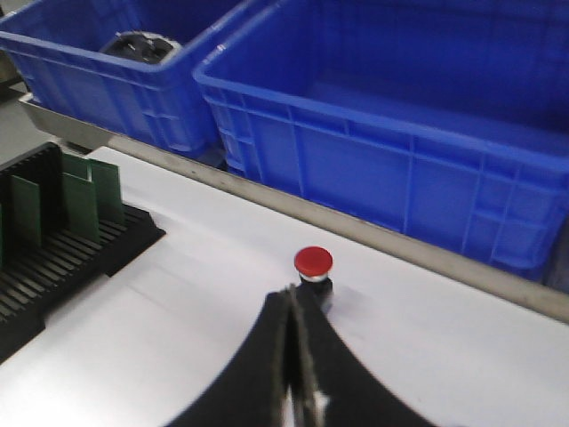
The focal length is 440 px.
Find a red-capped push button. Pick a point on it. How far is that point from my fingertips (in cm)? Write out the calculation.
Where the fingertips would meet: at (293, 323), depth ≈ 11.7 cm
Red-capped push button: at (313, 261), depth ≈ 42.3 cm
Ahead = object depth − fingertip depth = 42.3 − 11.7 = 30.6 cm
Right of the fingertips ≈ 2.7 cm
Down from the fingertips ≈ 2.5 cm
Total distance = √(ahead² + right² + down²) = √(30.6² + 2.7² + 2.5²) = 30.8 cm
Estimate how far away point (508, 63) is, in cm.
61.3
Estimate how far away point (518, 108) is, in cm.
64.1
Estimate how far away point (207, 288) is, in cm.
50.4
